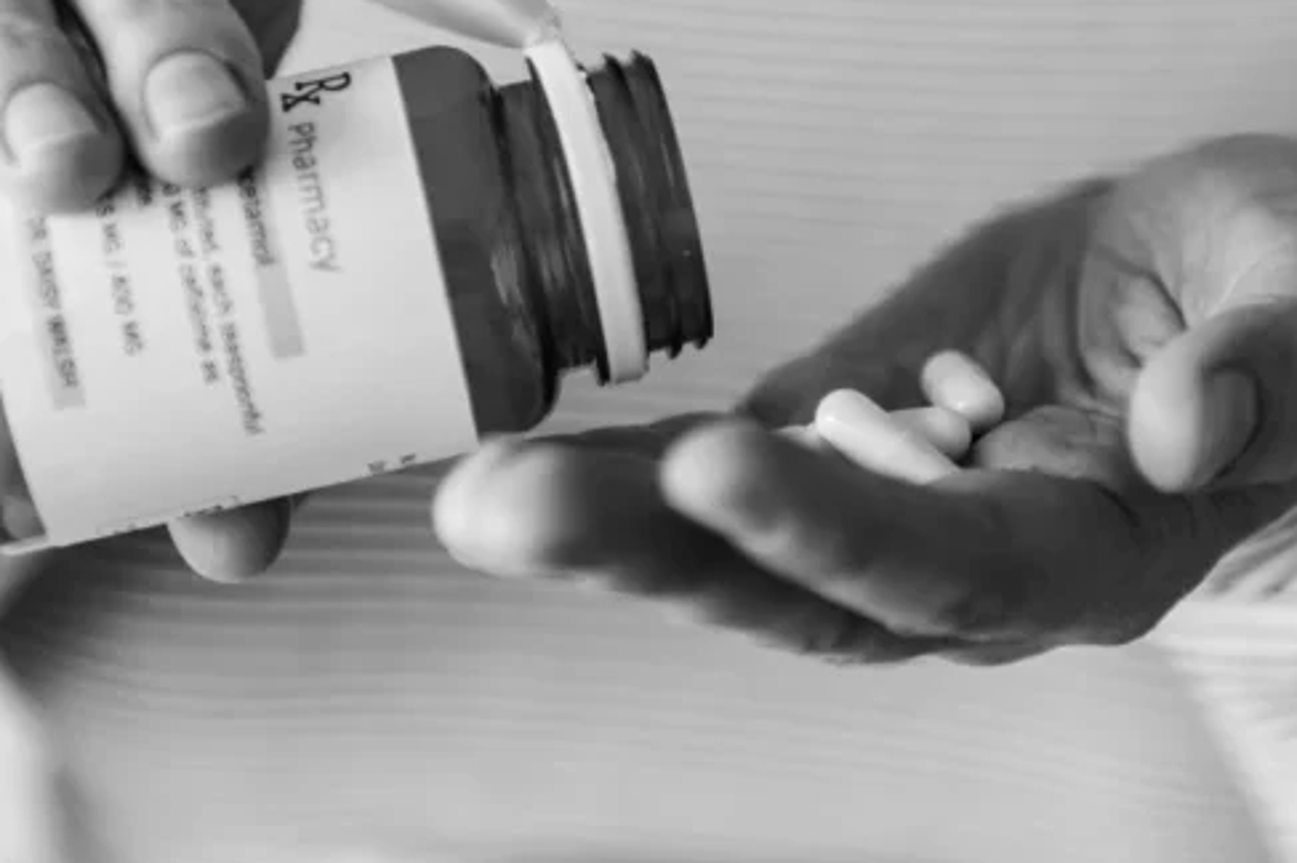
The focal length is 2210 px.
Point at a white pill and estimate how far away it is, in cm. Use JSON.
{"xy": [877, 438], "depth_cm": 29.4}
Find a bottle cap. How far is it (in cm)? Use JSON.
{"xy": [467, 9], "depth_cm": 30.0}
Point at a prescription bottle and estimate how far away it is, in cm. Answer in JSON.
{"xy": [302, 291], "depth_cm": 26.4}
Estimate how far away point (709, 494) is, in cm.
22.1
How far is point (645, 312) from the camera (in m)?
0.285
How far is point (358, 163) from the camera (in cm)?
27.0
